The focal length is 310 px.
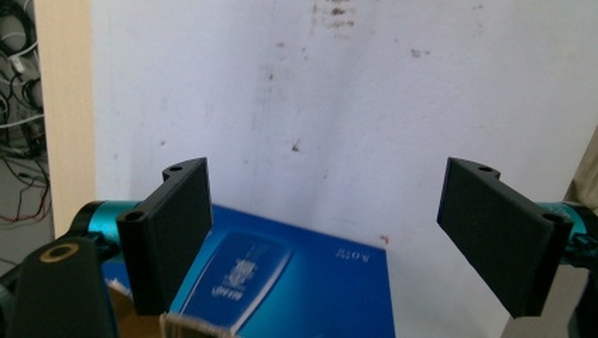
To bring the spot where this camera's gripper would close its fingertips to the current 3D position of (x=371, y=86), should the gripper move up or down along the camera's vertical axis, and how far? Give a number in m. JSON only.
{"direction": "up", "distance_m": 0.086}

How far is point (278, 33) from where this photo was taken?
29.4 centimetres

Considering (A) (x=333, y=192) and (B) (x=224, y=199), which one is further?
(B) (x=224, y=199)

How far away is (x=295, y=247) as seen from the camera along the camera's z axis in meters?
0.300

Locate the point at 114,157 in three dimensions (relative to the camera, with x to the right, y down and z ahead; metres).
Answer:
(-0.222, -0.015, 0.367)

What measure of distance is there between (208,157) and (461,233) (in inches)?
11.57

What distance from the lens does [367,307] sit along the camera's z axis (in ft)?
0.787

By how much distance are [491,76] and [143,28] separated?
0.344 meters

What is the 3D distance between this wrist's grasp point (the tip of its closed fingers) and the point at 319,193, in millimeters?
217

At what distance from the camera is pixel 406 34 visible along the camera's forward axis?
27.3 cm

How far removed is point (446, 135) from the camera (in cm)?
28.9

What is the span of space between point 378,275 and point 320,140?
14.1cm

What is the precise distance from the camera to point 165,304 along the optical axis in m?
0.074

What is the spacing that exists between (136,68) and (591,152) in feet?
1.484

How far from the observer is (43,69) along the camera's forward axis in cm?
36.3

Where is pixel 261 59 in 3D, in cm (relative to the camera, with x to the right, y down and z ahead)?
(-3.7, -10.9, 30.4)

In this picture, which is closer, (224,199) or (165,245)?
(165,245)

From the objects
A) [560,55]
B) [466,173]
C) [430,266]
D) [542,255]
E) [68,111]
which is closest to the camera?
[542,255]

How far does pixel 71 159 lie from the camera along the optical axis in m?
0.393

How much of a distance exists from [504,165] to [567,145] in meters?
0.053

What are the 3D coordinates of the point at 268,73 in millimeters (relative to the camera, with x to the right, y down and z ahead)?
(-31, -95, 306)

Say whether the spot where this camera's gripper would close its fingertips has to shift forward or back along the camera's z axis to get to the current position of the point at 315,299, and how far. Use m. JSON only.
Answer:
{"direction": "forward", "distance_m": 0.122}

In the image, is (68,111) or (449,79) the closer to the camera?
(449,79)

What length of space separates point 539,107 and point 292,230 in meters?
0.259

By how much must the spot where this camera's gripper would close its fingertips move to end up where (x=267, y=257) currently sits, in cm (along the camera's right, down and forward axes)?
(-3.8, 7.1, 16.0)

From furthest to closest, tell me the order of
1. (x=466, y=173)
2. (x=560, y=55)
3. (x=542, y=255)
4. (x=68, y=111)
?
1. (x=68, y=111)
2. (x=560, y=55)
3. (x=466, y=173)
4. (x=542, y=255)

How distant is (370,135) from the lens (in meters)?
0.303
